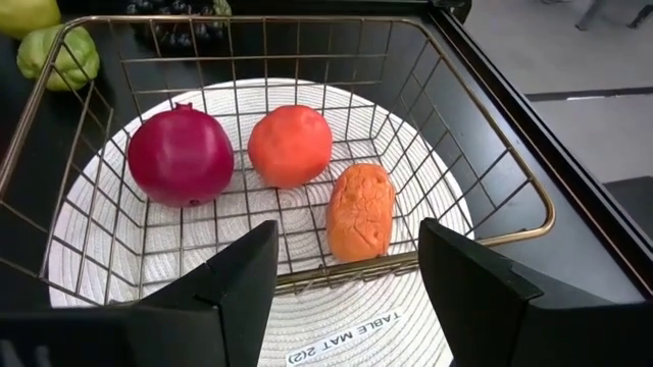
Q1. Hey, how wide's the fruit at column 180, row 152? No need to be exact.
A1. about 8 centimetres

Q2. Report the depth value at the fruit at column 180, row 152. No need to be exact.
A2. about 25 centimetres

